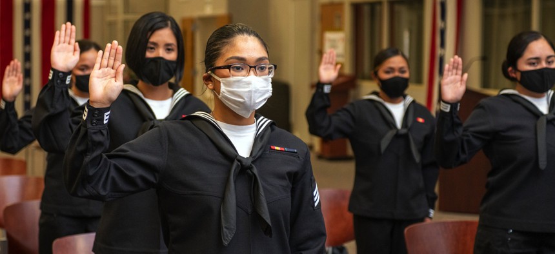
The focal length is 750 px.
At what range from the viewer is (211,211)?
6.80 ft

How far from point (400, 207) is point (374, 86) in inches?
278

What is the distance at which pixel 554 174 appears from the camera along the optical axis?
3199mm

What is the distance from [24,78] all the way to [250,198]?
6.87 meters

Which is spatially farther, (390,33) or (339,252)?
(390,33)

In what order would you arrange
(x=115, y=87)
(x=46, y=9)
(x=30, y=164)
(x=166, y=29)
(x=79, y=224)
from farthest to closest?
(x=30, y=164) > (x=46, y=9) > (x=79, y=224) > (x=166, y=29) > (x=115, y=87)

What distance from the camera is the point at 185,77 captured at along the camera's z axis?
43.6 feet

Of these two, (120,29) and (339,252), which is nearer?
(339,252)

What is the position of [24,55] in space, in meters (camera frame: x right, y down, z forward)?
(-2.83, -0.81, 8.36)

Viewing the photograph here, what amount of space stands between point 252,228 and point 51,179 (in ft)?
6.32

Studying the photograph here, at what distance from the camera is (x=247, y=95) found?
2.15 metres

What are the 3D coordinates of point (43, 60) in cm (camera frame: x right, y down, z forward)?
(-263, -75, 838)

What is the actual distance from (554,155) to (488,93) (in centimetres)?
572

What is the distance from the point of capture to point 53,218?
3.65 m

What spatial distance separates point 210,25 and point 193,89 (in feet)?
3.93

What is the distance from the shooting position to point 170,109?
9.91ft

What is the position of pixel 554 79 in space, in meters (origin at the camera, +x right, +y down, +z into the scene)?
(1.25, -0.21, 3.36)

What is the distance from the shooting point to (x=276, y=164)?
7.20 feet

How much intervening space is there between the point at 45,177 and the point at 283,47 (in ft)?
30.1

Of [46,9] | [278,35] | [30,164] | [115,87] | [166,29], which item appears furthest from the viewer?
[278,35]

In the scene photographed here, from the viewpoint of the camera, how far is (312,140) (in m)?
12.5

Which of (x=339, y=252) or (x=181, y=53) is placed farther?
(x=339, y=252)

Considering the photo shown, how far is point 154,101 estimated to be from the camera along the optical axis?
304cm
